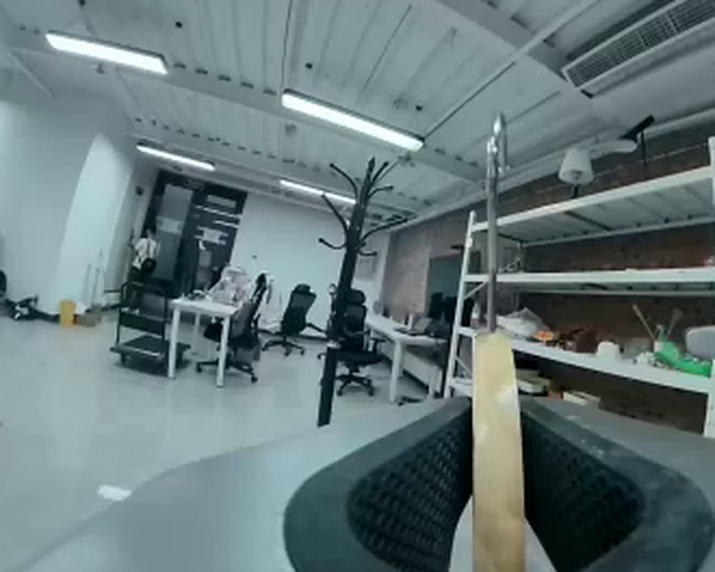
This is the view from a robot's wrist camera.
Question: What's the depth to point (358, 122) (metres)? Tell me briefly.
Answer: Looks like 2.52 metres.

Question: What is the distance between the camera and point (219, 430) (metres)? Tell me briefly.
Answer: 2.56 metres from the camera.

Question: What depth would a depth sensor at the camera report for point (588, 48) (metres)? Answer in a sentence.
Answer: The camera is 1.33 metres from point (588, 48).

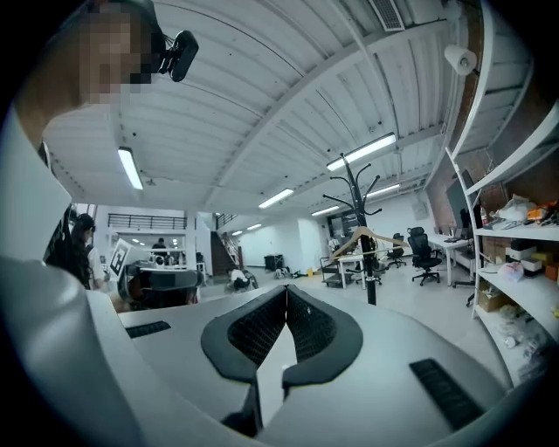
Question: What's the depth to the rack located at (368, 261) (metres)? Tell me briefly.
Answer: Looks like 0.66 metres.

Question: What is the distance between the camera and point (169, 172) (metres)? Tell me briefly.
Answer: 2.11 metres from the camera.

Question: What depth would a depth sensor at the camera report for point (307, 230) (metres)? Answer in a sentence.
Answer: The camera is 5.23 metres from point (307, 230).

